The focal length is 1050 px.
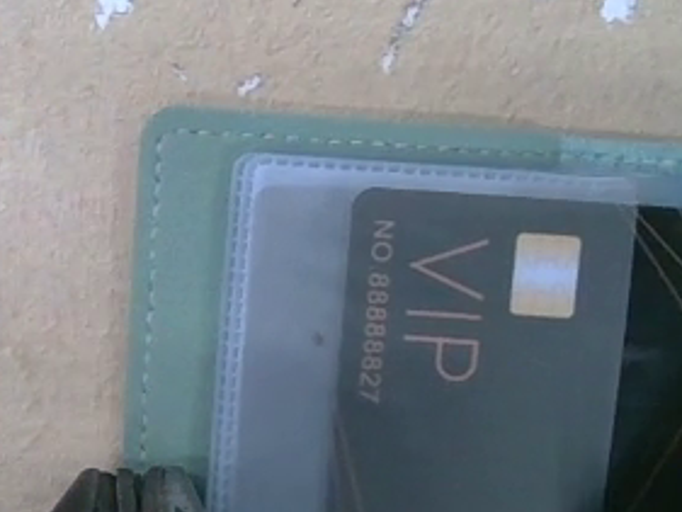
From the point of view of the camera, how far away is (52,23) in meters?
0.14

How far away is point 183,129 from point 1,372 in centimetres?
4.4

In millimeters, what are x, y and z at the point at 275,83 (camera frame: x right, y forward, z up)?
(-10, 149, 24)

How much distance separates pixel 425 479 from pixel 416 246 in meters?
0.03

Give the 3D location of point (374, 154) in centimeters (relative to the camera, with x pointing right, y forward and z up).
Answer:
(0.4, 15.2, 1.4)

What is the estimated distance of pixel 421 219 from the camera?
0.15m

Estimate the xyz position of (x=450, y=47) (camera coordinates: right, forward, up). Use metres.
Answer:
(0.015, 0.153, 0.029)

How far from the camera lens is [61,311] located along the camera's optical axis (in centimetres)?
14.6

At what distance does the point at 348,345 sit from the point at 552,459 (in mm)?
34

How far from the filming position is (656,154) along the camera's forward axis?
157 mm

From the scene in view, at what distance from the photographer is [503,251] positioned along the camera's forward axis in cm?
15.6

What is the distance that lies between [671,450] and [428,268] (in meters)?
0.04

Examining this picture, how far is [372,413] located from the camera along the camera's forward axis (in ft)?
0.51

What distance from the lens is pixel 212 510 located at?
153mm

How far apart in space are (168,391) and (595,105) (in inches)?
2.90

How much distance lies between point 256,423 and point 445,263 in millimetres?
36

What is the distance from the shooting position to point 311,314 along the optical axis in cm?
15.3

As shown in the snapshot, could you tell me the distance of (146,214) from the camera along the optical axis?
0.483 feet
